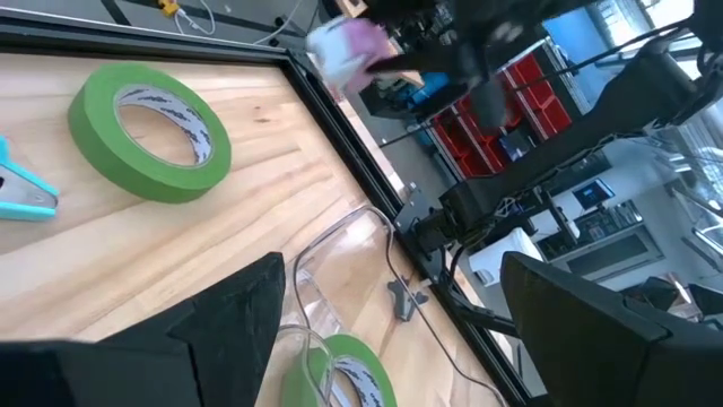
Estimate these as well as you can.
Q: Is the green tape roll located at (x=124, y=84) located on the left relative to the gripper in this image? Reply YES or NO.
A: YES.
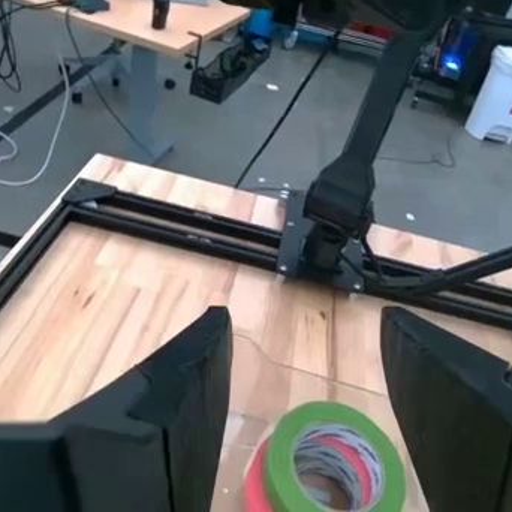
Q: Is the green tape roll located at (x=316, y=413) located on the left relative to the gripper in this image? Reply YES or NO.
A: NO.
